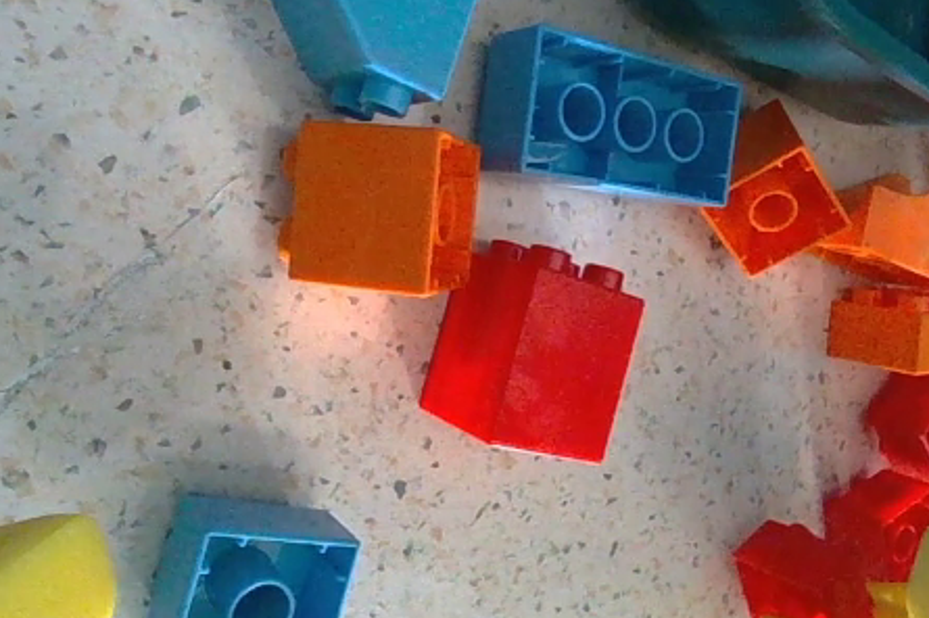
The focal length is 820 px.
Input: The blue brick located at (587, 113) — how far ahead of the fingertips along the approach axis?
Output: I'd say 113 mm.
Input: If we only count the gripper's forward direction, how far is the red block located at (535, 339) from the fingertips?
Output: Around 76 mm forward.
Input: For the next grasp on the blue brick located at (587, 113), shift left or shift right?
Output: Pretty sure it's right.
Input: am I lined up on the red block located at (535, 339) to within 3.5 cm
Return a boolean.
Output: True
